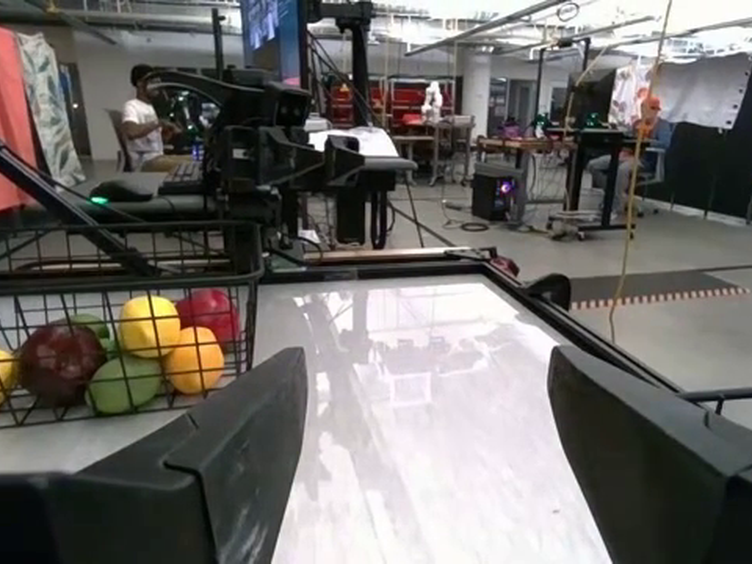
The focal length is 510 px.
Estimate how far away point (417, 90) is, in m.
4.691
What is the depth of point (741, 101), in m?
4.375
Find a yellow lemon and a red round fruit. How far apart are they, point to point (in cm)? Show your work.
Yellow lemon: pixel (149, 320), depth ≈ 40.2 cm
Red round fruit: pixel (206, 310), depth ≈ 49.5 cm
Gap across the image ≈ 1.3 cm
Depth gap = 49.5 - 40.2 = 9.3 cm
Straight-line distance = √(gap across the image² + depth gap²) = √(1.3² + 9.3²) = 9.4 cm
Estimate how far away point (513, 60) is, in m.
4.767
